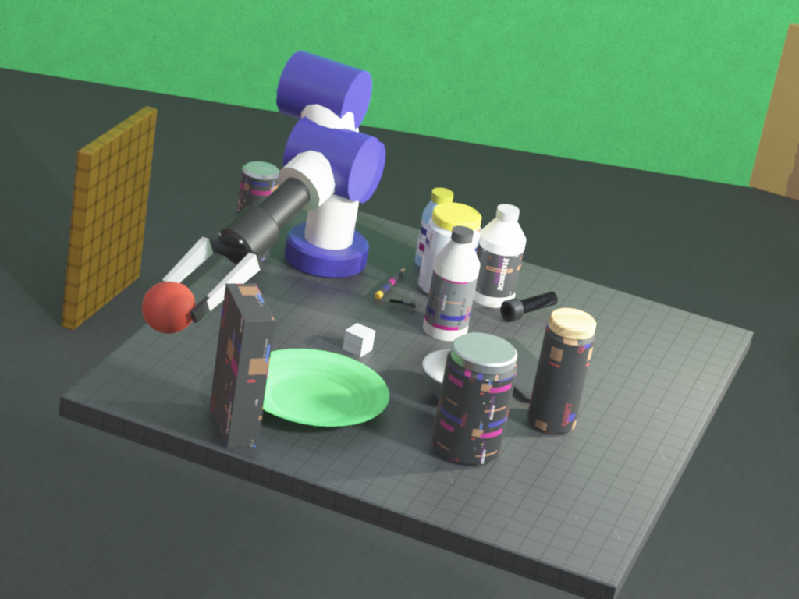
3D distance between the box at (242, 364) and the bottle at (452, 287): 0.4 metres.
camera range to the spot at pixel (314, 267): 2.9 metres.
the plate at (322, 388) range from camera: 2.6 metres.
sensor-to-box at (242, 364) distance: 2.4 metres.
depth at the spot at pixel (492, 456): 2.5 metres.
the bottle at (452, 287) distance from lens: 2.8 metres.
